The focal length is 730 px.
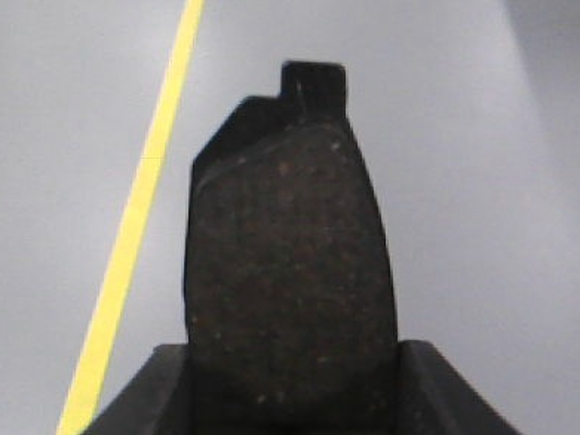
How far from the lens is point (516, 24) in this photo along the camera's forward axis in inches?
90.40

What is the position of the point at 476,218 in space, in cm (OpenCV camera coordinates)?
(42.4, 0.3, 165.7)

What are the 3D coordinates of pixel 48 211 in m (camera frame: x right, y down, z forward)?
(-0.556, -0.014, 1.692)

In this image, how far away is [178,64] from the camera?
214.5cm

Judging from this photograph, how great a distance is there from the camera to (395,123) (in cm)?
192.7

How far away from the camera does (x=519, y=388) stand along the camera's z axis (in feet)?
4.371

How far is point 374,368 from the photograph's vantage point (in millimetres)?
121

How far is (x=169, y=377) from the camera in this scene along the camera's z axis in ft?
0.370

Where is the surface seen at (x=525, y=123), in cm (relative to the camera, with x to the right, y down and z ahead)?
(61.7, -24.5, 191.7)

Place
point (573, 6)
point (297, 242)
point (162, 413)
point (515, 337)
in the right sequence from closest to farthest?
point (162, 413) < point (297, 242) < point (515, 337) < point (573, 6)

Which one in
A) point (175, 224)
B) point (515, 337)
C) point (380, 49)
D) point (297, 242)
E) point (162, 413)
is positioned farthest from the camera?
point (380, 49)

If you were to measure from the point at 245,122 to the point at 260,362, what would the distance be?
0.139 feet

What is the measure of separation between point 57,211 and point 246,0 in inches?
43.06

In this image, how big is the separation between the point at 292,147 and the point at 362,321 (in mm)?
31

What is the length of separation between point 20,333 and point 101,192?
1.393ft

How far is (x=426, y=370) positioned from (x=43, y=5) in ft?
8.420

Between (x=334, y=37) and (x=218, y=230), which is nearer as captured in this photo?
(x=218, y=230)

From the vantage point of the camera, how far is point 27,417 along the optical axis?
1289mm

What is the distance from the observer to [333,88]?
130 mm

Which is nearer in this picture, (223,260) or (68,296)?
(223,260)

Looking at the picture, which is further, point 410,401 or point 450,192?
point 450,192

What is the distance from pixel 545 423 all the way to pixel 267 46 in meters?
1.379

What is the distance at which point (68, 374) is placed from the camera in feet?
4.436
